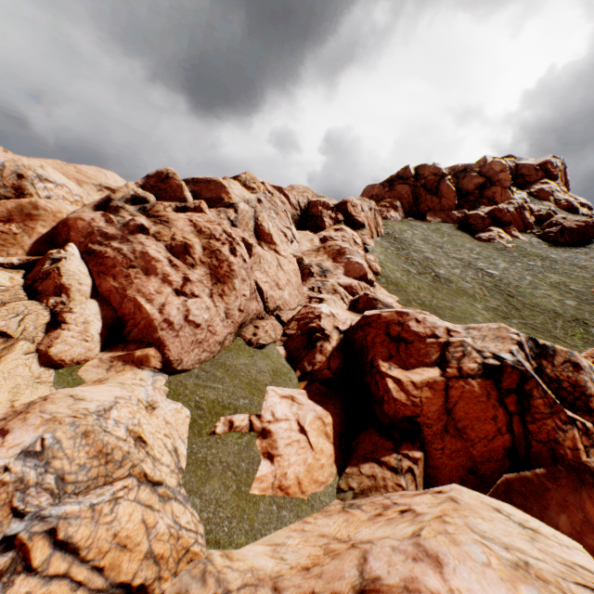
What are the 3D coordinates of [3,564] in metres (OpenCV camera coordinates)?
(-4.33, 3.95, 4.38)

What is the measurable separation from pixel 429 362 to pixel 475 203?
61014 millimetres

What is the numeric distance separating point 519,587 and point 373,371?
760 centimetres

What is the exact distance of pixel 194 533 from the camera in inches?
272

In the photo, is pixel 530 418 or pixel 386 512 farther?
pixel 530 418

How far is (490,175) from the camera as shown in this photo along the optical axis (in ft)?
204

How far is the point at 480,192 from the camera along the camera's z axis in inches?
2456

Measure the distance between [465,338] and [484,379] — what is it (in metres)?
1.86

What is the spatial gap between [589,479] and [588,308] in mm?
31765

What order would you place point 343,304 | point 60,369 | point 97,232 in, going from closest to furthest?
point 60,369, point 97,232, point 343,304

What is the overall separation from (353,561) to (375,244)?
3744 centimetres

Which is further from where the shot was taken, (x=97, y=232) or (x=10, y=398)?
(x=97, y=232)

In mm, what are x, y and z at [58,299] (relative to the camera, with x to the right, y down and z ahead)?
(-8567, 83, 10688)

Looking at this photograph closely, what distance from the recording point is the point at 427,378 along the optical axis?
11203 mm

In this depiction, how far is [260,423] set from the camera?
10.0 metres

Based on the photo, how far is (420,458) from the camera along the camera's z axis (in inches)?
393

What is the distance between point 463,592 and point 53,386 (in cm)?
1097

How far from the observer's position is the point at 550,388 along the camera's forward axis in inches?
461

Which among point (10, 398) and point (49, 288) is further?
point (49, 288)

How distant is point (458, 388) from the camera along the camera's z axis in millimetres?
10930

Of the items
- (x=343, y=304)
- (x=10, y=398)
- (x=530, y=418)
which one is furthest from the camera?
(x=343, y=304)

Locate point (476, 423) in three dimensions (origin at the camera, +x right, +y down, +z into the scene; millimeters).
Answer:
(6359, 4486, 10516)

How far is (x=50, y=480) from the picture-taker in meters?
5.45
